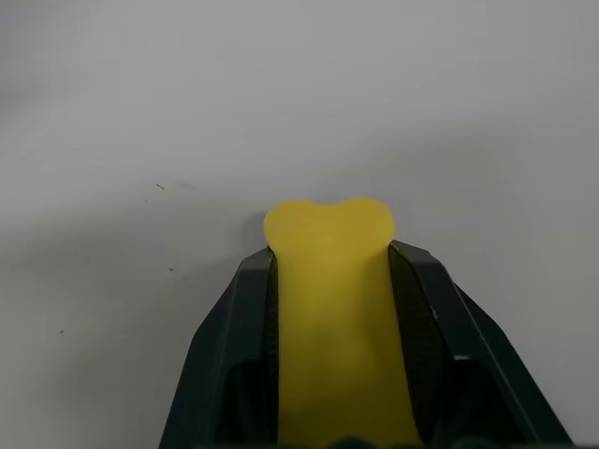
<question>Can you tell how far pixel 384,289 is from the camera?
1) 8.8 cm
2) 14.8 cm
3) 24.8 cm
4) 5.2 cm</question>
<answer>1)</answer>
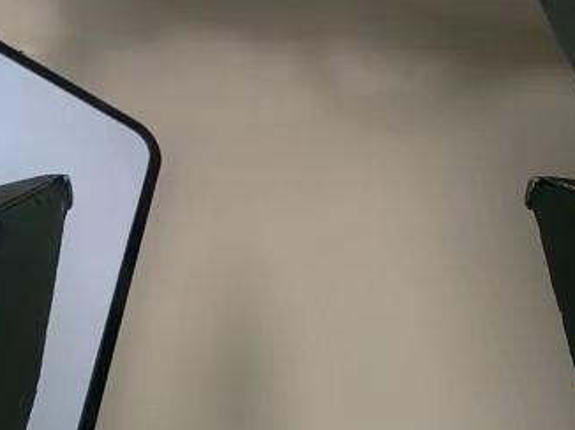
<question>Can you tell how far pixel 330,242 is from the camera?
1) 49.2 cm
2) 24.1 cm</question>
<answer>2)</answer>
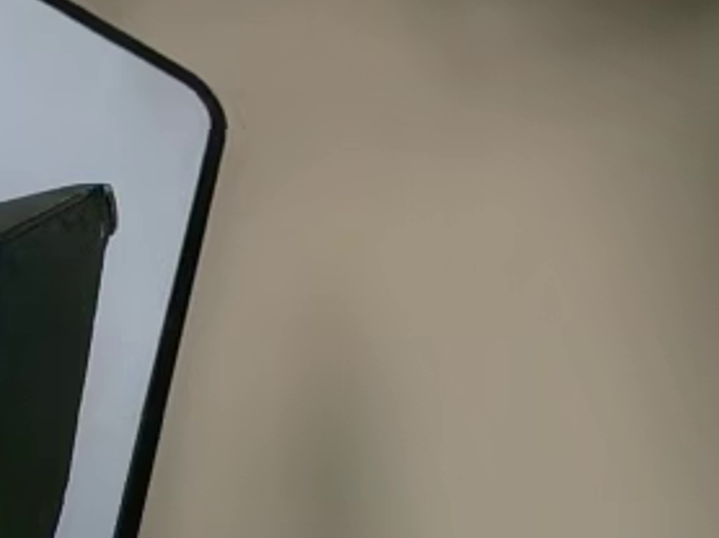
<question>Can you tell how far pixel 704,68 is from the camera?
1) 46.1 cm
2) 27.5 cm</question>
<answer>2)</answer>
